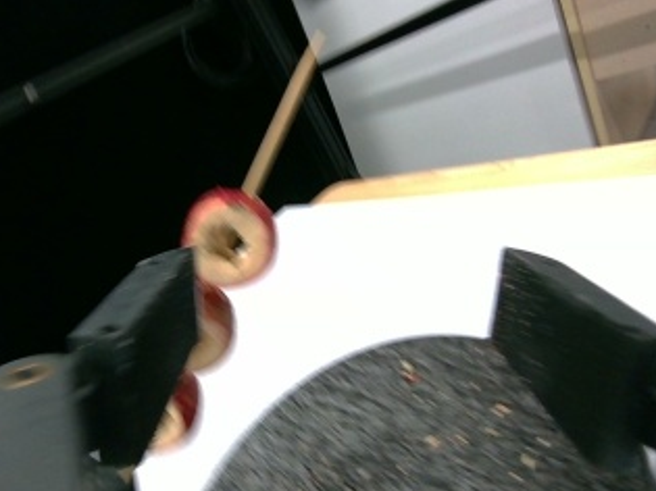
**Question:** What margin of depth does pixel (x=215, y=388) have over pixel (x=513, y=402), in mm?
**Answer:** 162 mm

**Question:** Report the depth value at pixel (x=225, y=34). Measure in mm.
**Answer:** 1430 mm

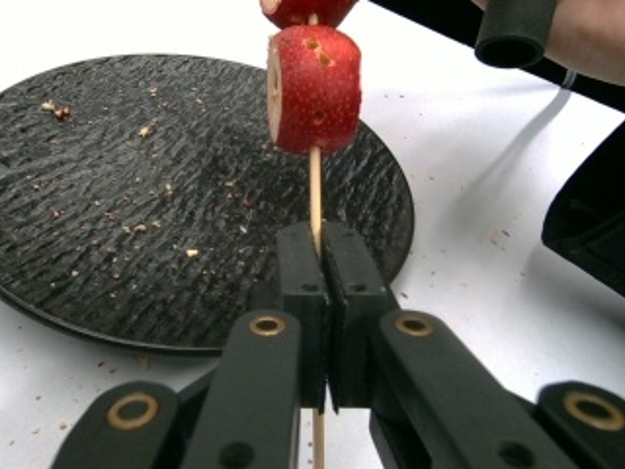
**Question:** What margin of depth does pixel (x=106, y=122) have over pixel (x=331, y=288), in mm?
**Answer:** 127 mm

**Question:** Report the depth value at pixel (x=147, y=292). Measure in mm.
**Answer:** 148 mm

